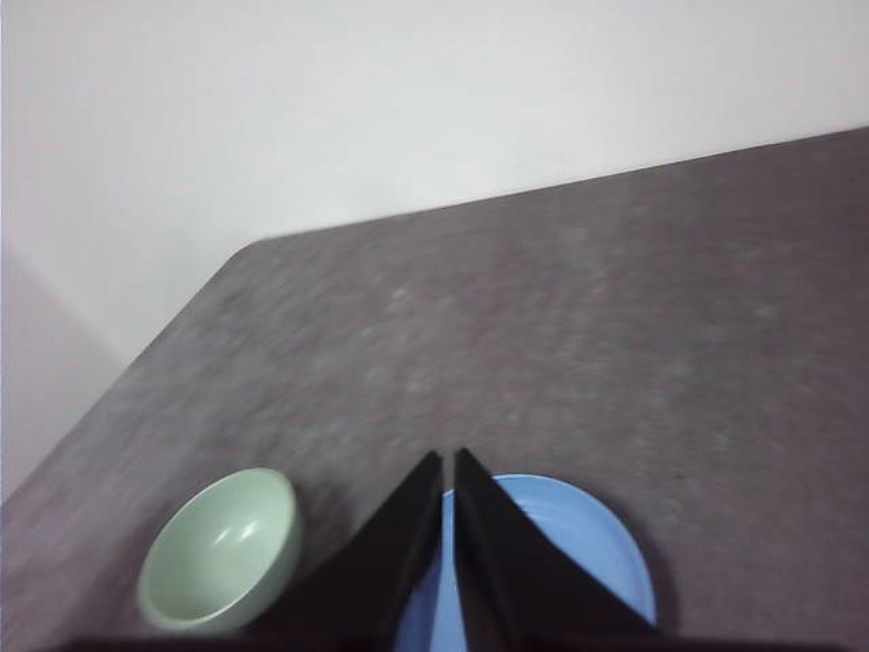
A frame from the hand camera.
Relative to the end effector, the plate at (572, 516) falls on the right.
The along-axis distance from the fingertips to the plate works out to 24.7 cm.
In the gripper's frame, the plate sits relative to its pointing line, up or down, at 20.9 cm down.
